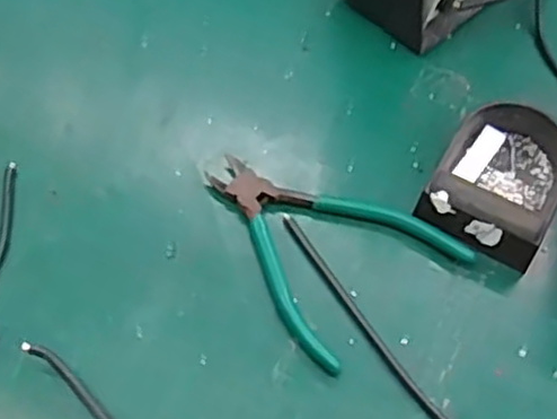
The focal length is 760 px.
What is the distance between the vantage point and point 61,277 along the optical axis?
0.431 metres

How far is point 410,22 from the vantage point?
0.521 meters

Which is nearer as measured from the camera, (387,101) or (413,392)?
(413,392)

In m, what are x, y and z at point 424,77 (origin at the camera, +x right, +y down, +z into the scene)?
(0.103, -0.092, 0.527)

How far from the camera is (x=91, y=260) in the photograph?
1.435 feet

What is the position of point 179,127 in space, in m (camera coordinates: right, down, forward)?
(-0.063, -0.053, 0.498)

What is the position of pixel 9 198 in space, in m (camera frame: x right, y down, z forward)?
(-0.161, -0.006, 0.463)

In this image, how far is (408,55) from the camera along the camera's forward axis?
1.763 feet

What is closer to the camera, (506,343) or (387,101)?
(506,343)

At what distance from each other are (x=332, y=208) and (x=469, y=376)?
0.129 m

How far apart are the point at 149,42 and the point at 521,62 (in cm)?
26.5

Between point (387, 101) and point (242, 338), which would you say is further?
point (387, 101)

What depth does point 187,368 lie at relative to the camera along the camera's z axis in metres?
0.406

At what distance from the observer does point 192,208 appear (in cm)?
46.2

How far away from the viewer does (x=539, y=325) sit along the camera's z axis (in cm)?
42.8

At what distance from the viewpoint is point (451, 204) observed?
437mm

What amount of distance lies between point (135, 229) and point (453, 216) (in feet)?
0.617

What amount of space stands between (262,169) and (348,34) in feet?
0.443

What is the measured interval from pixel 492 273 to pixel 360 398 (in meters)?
0.116

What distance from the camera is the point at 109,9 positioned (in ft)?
1.820

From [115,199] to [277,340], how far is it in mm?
134
